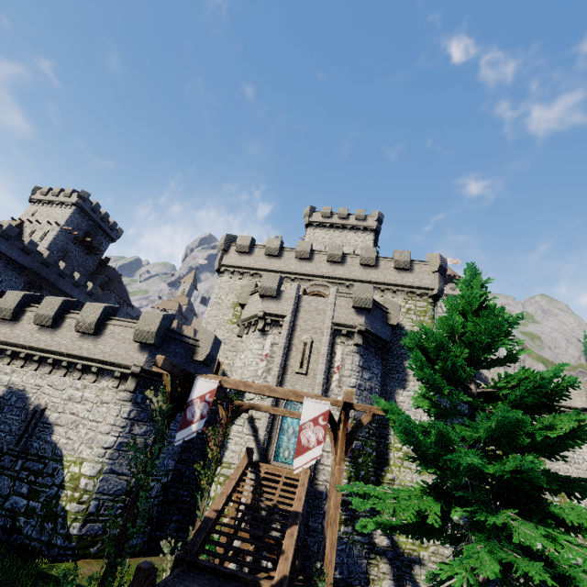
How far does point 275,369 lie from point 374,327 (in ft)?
25.1

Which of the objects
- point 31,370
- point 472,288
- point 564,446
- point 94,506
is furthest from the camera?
point 31,370

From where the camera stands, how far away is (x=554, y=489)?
6.35 metres

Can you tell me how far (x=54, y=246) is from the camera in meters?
48.9

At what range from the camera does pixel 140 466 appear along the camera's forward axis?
8906mm

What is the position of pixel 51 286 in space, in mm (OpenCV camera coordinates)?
(-35202, -1002, 42750)

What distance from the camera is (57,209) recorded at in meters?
51.9

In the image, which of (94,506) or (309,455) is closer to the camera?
(309,455)

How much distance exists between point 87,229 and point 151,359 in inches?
2014

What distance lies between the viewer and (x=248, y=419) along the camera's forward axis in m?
18.6

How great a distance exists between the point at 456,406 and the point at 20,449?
20362 mm

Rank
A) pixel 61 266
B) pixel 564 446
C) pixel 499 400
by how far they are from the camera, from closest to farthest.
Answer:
1. pixel 564 446
2. pixel 499 400
3. pixel 61 266

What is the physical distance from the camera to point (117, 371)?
53.4ft

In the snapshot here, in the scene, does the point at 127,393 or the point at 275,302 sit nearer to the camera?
the point at 127,393

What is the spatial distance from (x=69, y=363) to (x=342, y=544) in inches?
713

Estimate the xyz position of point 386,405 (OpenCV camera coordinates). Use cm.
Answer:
(257, 310, 810)

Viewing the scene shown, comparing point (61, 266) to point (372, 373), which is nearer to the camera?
point (372, 373)

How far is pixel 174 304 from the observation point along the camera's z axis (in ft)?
242

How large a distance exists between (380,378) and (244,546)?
12.7 metres

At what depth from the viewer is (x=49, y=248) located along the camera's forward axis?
48.1 meters

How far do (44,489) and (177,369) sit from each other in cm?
1154

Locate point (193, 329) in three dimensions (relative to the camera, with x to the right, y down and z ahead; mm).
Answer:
(-23925, 8710, 70562)

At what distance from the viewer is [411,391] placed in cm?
2161
